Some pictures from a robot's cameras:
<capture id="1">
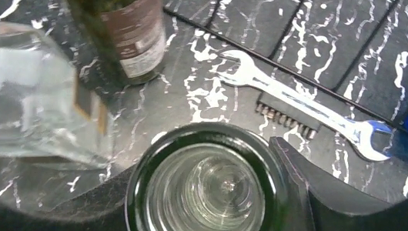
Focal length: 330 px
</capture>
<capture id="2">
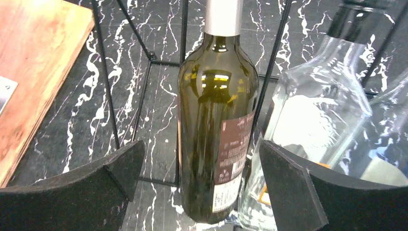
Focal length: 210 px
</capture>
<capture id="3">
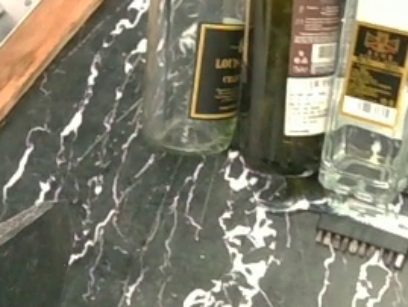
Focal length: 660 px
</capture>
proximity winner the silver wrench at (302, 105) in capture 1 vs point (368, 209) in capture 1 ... point (368, 209) in capture 1
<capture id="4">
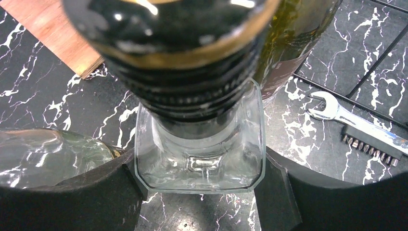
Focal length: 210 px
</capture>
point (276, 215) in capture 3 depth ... 22.0 in
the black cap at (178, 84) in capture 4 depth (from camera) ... 2.1 in
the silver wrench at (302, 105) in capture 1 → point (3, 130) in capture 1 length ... 11.7 in
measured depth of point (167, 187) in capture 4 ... 4.2 in
